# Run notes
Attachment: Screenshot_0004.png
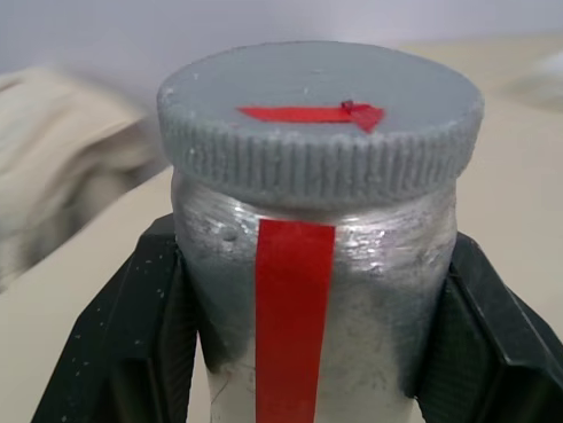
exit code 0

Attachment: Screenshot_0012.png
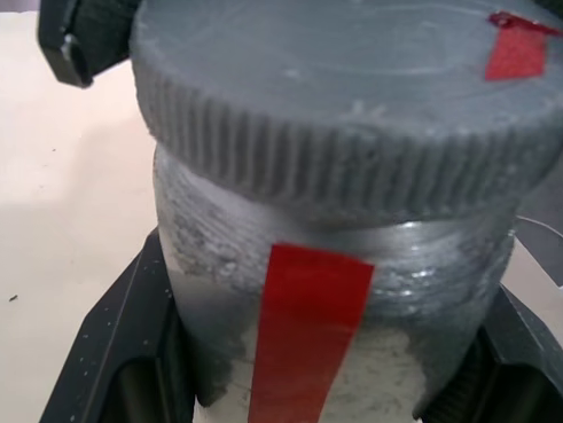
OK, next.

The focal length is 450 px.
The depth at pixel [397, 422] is 3 in.
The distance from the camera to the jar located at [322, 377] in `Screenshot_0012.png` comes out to 2 in.
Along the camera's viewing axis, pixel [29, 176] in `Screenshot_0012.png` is 12 in out.
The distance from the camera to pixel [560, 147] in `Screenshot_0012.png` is 2 in.
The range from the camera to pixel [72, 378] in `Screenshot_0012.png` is 2 in.
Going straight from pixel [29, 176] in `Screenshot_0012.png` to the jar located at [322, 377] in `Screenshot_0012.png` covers 12 in.
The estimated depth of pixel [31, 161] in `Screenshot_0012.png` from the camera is 12 in.
